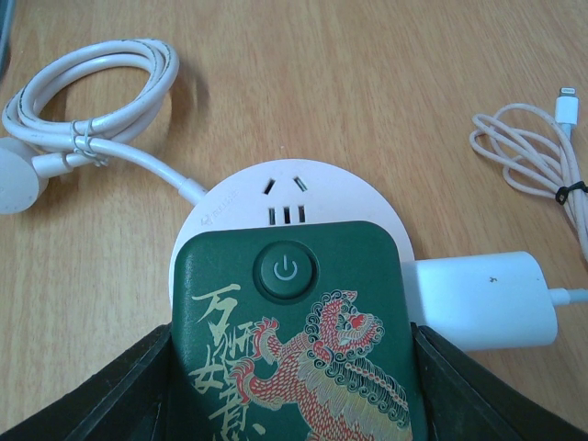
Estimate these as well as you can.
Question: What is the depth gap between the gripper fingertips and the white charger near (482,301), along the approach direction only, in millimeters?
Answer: 7 mm.

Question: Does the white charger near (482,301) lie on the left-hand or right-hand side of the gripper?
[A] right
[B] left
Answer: A

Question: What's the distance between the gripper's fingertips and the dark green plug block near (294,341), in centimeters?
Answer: 1.7 cm.

